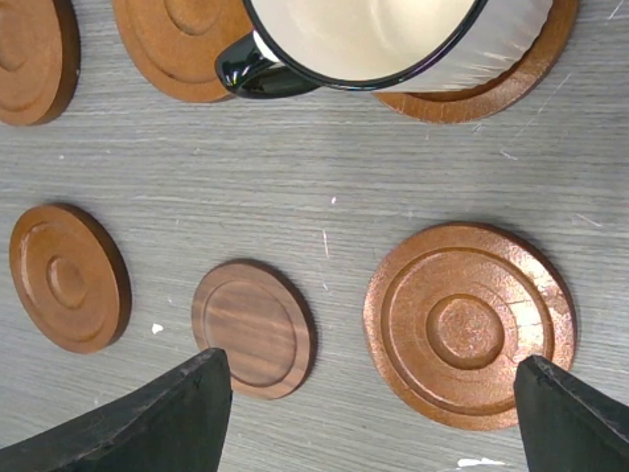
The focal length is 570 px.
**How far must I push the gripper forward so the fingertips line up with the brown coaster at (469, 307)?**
9.7 cm

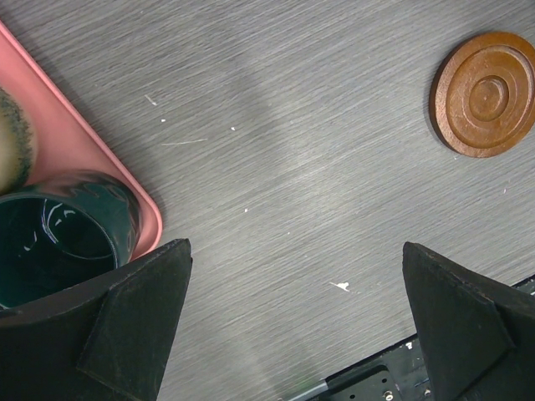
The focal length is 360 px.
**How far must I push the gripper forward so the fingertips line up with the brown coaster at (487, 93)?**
20.4 cm

